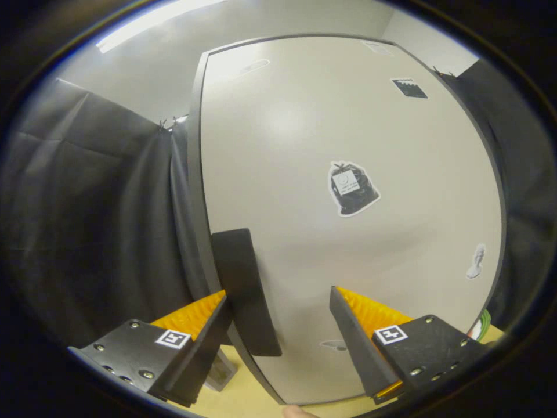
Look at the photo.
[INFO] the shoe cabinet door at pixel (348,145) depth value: 15.0 centimeters
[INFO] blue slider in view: nope
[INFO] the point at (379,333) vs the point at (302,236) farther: the point at (302,236)
